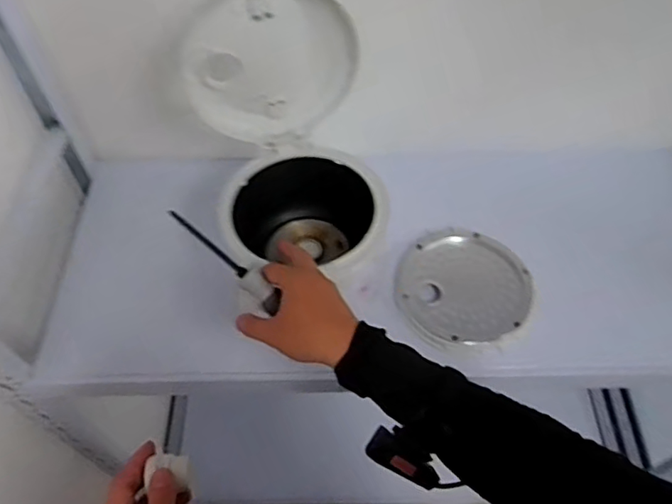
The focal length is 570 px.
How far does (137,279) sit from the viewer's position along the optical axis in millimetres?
1114

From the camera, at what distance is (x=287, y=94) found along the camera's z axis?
0.74 m

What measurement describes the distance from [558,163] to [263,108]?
2.203 ft

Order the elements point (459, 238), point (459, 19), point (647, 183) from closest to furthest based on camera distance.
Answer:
1. point (459, 238)
2. point (647, 183)
3. point (459, 19)

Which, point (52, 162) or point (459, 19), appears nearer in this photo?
point (52, 162)

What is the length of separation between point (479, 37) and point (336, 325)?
83.5 cm

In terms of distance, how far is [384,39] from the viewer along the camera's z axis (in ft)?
3.94

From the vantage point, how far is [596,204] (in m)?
1.13

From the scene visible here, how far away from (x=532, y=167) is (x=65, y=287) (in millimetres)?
948

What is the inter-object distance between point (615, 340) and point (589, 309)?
0.270 ft

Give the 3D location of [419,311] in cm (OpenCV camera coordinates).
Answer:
(11.9, 8.5, 81.4)

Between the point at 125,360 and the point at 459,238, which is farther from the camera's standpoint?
the point at 125,360

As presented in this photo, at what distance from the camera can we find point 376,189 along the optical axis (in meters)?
0.74

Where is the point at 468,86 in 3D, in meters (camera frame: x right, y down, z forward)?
(0.275, -0.345, 1.189)

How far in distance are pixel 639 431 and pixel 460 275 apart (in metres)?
1.02

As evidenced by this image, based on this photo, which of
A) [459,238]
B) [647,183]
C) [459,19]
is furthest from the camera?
[459,19]

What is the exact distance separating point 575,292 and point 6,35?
112.5 centimetres

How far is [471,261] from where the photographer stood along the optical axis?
0.86m

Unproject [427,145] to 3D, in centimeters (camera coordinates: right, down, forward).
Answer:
(20.1, -23.4, 125.2)

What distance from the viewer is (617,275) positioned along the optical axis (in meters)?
1.15

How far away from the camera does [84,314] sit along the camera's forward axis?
1.10 metres

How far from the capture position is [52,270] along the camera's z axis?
92.2cm

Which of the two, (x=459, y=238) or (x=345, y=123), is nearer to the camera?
(x=459, y=238)
